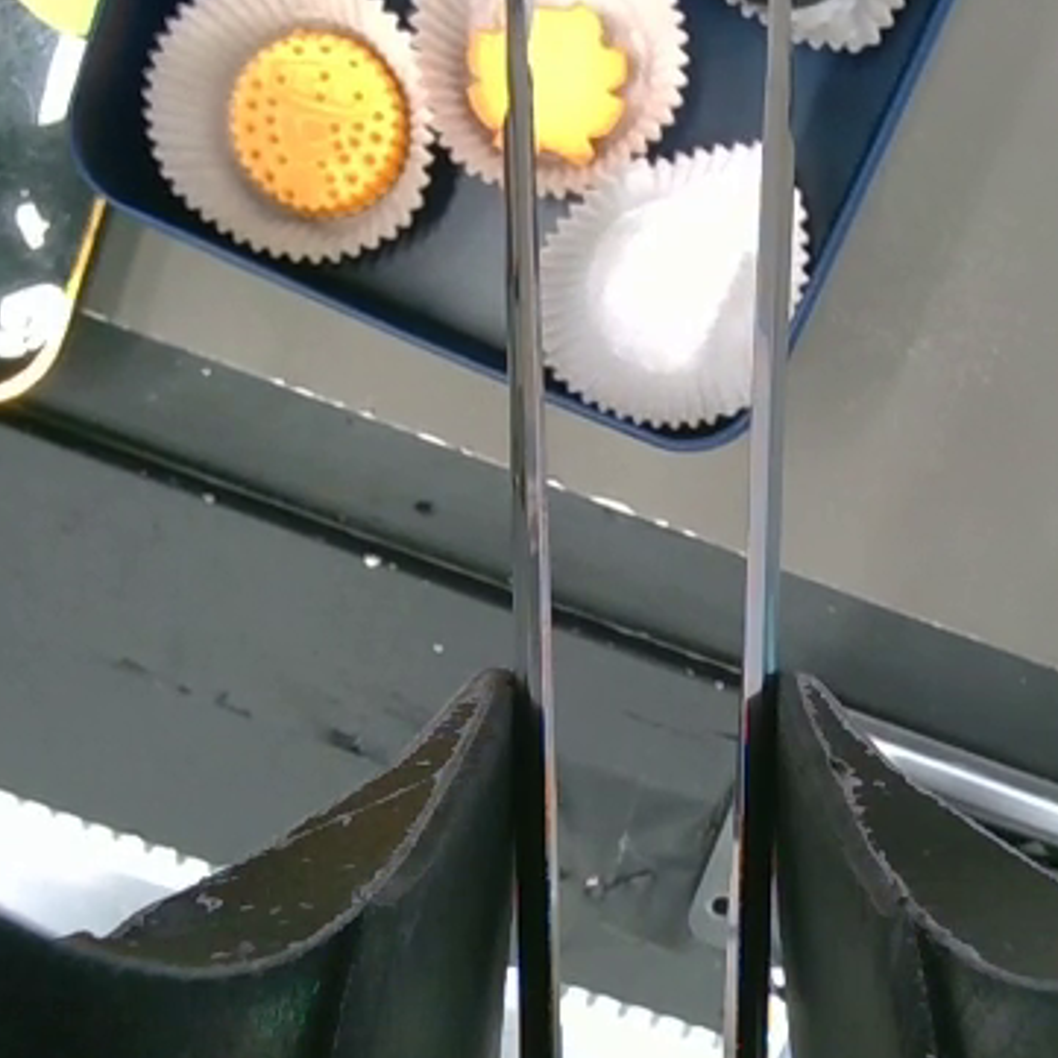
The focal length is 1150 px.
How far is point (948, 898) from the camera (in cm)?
8.0
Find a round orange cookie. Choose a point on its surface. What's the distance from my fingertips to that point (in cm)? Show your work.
Where the fingertips would meet: at (650, 699), depth ≈ 14.9 cm
Round orange cookie: at (317, 106), depth ≈ 31.3 cm
Forward = object depth - fingertip depth = 31.3 - 14.9 = 16.4 cm
Right of the fingertips ≈ -9.5 cm
Down from the fingertips ≈ -13.9 cm
Total distance = √(forward² + right² + down²) = √(16.4² + (-9.5)² + (-13.9)²) = 23.5 cm
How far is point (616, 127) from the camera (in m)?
0.308
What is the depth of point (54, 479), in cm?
34.8
